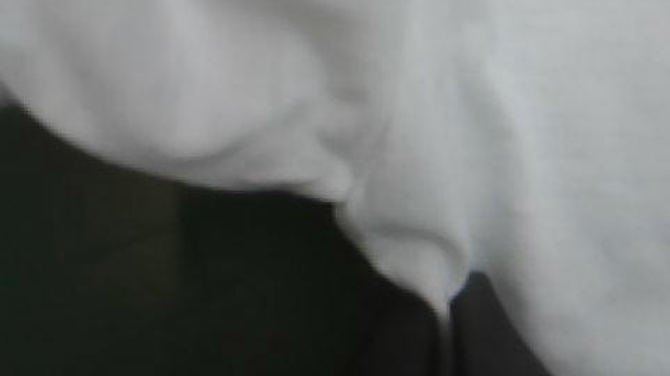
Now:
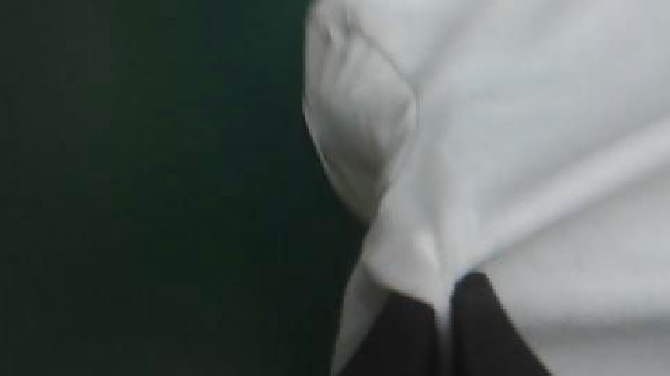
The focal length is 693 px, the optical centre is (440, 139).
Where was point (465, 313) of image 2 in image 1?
on the gripper
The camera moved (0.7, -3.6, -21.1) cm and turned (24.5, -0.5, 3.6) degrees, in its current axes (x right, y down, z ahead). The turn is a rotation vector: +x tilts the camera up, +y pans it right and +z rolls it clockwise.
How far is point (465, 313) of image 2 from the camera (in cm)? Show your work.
In image 1: it moves with the camera, so can't triangulate
Estimated depth ~ 9.9 cm
